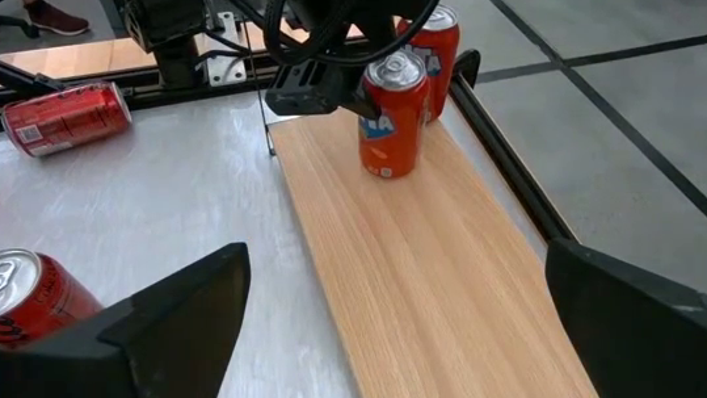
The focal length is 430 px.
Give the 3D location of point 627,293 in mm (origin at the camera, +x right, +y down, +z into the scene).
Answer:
(53, 18, 81)

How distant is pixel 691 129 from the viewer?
70.10 inches

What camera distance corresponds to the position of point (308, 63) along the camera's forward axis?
0.294 m

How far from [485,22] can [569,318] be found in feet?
8.202

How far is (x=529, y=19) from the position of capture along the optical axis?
2327 millimetres

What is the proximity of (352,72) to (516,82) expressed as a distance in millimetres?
1889

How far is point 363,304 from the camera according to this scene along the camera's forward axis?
0.365m

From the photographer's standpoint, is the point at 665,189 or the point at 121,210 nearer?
the point at 121,210

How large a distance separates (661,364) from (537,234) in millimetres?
411

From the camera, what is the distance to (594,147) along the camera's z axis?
1.707 m

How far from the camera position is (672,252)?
1.407m

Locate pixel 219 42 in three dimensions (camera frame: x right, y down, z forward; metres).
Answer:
(-0.205, -0.239, 0.649)

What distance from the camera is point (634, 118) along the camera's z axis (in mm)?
1818

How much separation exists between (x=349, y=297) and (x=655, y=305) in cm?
30.7

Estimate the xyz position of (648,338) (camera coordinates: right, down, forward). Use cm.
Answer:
(5.4, 2.5, 7.6)

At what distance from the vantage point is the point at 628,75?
201.4cm

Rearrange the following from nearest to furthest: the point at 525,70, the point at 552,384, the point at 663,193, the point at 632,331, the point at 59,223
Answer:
the point at 632,331, the point at 552,384, the point at 59,223, the point at 663,193, the point at 525,70

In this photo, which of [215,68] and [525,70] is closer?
[215,68]

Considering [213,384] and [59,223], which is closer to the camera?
[213,384]

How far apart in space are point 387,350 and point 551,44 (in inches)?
90.07

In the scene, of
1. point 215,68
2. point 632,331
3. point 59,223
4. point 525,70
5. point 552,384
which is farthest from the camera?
point 525,70

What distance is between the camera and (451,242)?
404mm

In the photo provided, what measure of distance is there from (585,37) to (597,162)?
0.943 metres
